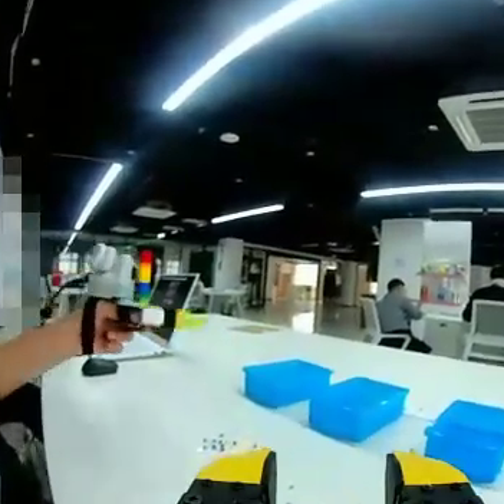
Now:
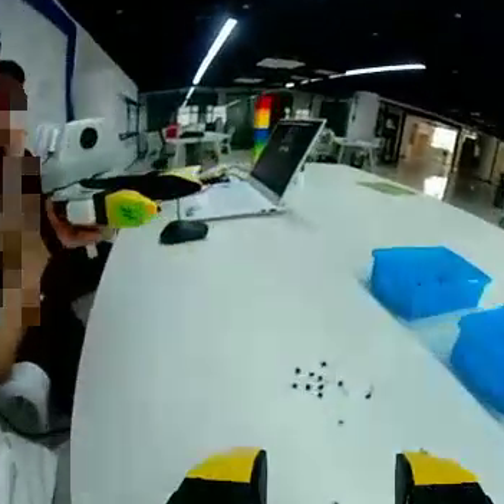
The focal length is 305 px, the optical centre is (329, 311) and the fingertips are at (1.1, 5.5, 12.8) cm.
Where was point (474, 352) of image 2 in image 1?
[324, 413]
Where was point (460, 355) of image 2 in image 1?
[314, 418]
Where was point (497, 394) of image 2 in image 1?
[346, 432]
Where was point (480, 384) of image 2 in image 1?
[332, 430]
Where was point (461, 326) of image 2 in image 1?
[311, 401]
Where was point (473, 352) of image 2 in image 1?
[323, 413]
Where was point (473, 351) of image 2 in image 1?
[322, 413]
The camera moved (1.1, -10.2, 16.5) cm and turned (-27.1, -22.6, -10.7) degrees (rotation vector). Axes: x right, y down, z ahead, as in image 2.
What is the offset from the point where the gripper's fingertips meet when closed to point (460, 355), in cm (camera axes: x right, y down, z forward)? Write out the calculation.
Match in image 1: (314, 418)
Lens distortion: noticeable, but triangulation still works here
Corrected for the turn = (314, 418) rotated by (27.1, 22.6, 10.7) degrees = (432, 277)
Disparity in y = 277 - 355 = -78 px
Pixels from centre = 277 - 311 = -34 px
Depth = (focal length * move down - pixels from centre * move ahead) / disparity = (305 * (-10.2) - (-34) * 16.5) / (-78) = (-3111 - (-561)) / (-78) = -2550 / (-78) = 32.7 cm
Right of the camera ≈ 15.1 cm
Down from the camera ≈ 5.1 cm
Offset = (right, down, depth) - fingertips = (15.1, 5.1, 32.7) - (1.1, 5.5, 12.8) = (14.0, -0.4, 19.9) cm
Between the fingers? no
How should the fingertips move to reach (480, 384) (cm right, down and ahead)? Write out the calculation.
Match in image 1: (332, 430)
Lens distortion: noticeable, but triangulation still works here
Corrected for the turn = (332, 430) rotated by (27.1, 22.6, 10.7) degrees = (447, 292)
Disparity in y = 292 - 384 = -92 px
Pixels from centre = 292 - 311 = -19 px
Depth = (focal length * move down - pixels from centre * move ahead) / disparity = (305 * (-10.2) - (-19) * 16.5) / (-92) = (-3111 - (-313.5)) / (-92) = -2797.5 / (-92) = 30.4 cm
Right of the camera ≈ 16.9 cm
Down from the camera ≈ 8.1 cm
Offset = (right, down, depth) - fingertips = (16.9, 8.1, 30.4) - (1.1, 5.5, 12.8) = (15.8, 2.6, 17.6) cm
Between the fingers? no
